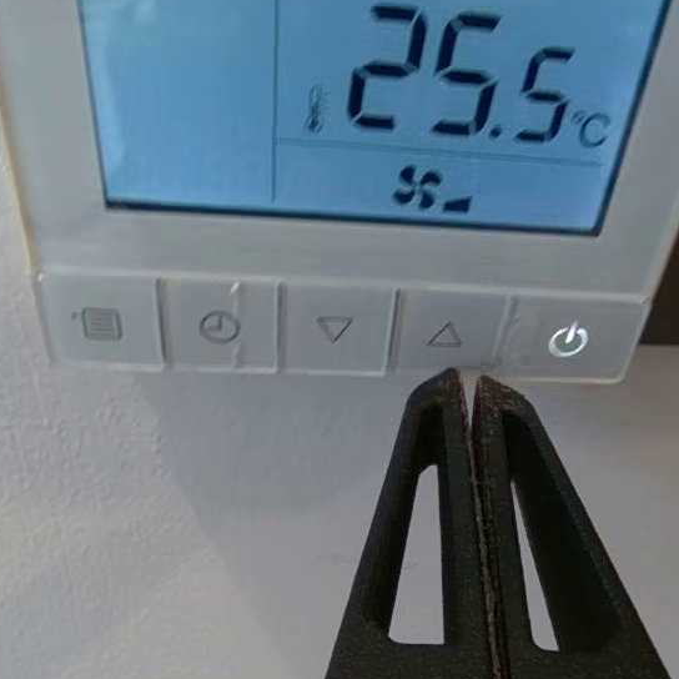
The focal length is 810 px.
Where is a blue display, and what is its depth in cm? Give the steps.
Position in the image: (336, 92)
Edge pixels: (92, 99), (637, 99)
Apparent size = 637 - 92 = 545 px
Actual size ≈ 6.3 cm
Depth = focal length × actual size / apparent size = 810 × 6.3 / 545 = 9.4 cm
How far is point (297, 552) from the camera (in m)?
0.165
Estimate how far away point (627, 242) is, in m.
0.110
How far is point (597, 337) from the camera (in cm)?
12.0
